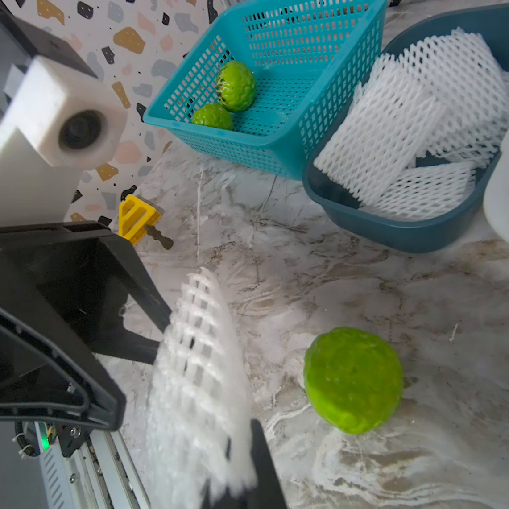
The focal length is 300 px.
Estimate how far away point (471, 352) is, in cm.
23.6
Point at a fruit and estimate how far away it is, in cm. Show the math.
Position in the image: (352, 369)
Opposite edges: (322, 417), (381, 338)
Apparent size = √((381 - 322)² + (417 - 338)²) = 99 px
True size ≈ 7.1 cm
Depth = focal length × true size / apparent size = 300 × 7.1 / 99 = 21.5 cm
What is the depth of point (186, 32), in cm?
67.5
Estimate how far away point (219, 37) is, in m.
0.561
